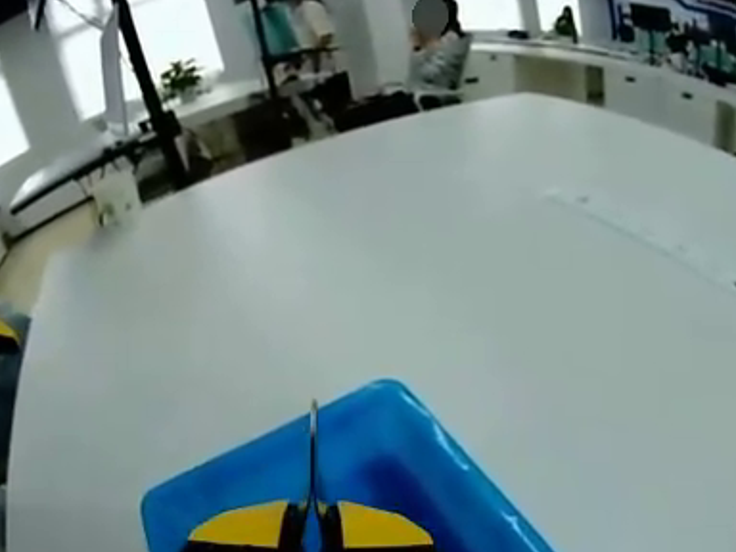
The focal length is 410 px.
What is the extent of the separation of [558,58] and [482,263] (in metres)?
2.872

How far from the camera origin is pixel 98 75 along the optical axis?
2.761m

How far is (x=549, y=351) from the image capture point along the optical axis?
0.793ft

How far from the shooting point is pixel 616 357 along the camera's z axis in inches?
8.95

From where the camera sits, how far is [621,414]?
0.192 metres

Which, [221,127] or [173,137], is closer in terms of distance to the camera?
[173,137]

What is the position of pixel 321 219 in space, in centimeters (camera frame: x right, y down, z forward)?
(-5.0, -6.2, 43.7)

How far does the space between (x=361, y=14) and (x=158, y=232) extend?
4089 millimetres

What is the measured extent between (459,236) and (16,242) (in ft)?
14.273

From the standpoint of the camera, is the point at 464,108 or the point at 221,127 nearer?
the point at 464,108

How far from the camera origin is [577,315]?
0.870 ft

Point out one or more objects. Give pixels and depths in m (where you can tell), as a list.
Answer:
- tweezers (311, 460)
- container (495, 545): 0.120 m

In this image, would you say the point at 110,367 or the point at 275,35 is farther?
the point at 275,35

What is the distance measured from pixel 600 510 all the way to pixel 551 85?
3.199m

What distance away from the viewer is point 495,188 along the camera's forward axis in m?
0.451

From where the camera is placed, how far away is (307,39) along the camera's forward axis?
1.637 meters

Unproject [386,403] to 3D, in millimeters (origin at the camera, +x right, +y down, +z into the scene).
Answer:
(9, 54, 168)

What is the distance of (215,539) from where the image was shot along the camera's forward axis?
2.69 inches
